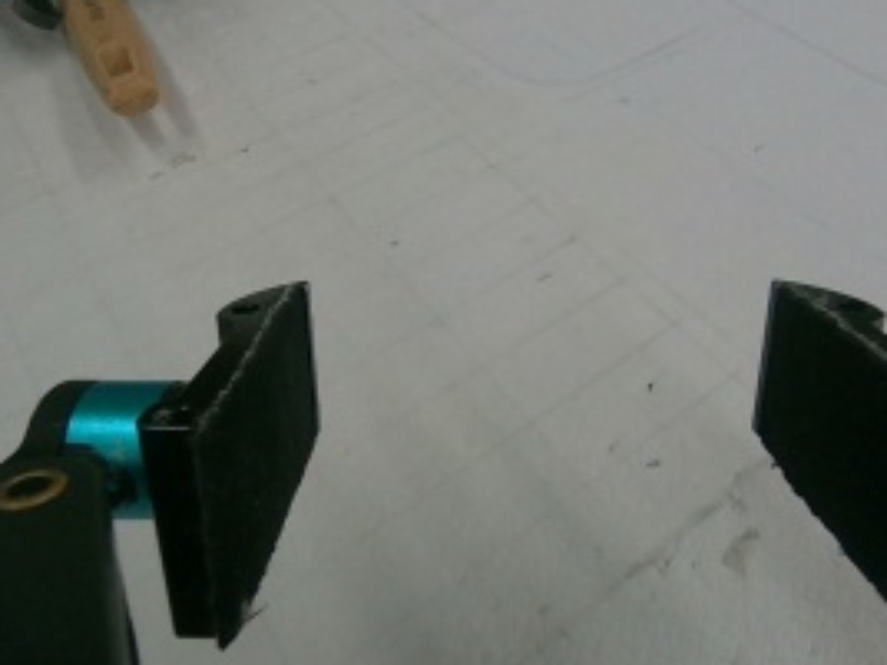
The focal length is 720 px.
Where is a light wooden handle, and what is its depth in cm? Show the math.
Position in the image: (104, 34)
Opposite edges: (78, 51), (137, 22)
Size in the image = √((137 - 78)² + (51 - 22)²) = 66 px
Real size ≈ 2.3 cm
Depth = focal length × real size / size in the image = 720 × 2.3 / 66 = 25.1 cm
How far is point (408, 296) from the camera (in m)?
0.20
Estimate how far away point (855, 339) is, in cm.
8.2
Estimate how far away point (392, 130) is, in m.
0.24
